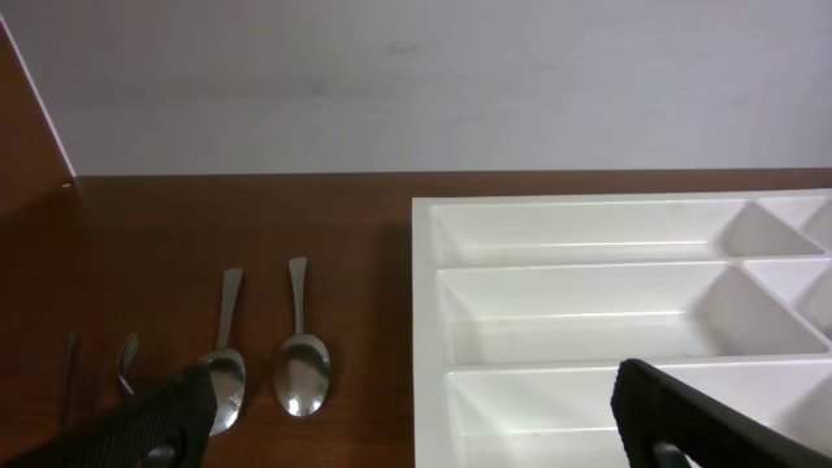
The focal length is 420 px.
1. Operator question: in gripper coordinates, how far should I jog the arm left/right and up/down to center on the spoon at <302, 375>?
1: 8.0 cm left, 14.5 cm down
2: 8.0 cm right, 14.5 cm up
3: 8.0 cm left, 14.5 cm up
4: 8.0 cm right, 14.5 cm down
1
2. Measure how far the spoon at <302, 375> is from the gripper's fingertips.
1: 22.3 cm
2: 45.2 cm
1
